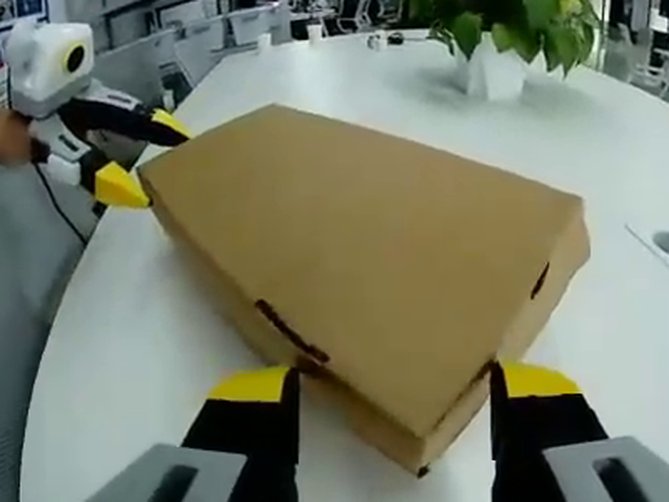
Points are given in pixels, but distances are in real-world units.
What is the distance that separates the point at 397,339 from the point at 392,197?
8.3cm

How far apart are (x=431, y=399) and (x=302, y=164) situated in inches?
6.37

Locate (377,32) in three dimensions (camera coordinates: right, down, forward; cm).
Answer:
(17.2, -102.0, 141.3)

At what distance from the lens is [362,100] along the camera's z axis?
23.41 inches

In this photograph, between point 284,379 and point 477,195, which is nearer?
point 284,379

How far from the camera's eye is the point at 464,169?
18.1cm

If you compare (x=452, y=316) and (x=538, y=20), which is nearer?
(x=452, y=316)

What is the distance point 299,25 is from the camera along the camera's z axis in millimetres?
4620

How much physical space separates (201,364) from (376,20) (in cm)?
661.4

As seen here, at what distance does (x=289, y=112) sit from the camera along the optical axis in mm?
299

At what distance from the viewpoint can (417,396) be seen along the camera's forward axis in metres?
0.096

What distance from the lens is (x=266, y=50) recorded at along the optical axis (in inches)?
50.49

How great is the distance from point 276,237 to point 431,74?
72.4cm

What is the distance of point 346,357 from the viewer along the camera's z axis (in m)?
0.110

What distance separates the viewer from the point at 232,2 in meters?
3.226

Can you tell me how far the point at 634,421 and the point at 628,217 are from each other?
22.5 cm

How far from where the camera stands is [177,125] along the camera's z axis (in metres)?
0.294

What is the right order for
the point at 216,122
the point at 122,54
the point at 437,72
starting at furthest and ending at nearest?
the point at 122,54 → the point at 437,72 → the point at 216,122

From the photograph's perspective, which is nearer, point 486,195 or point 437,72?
point 486,195

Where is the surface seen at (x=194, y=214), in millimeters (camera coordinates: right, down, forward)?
(-81, -19, 191)

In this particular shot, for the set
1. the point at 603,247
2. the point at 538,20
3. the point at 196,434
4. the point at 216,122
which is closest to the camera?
the point at 196,434

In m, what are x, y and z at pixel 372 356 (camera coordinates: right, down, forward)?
(0.011, 0.034, 0.109)

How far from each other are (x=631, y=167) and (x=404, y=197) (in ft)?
1.274
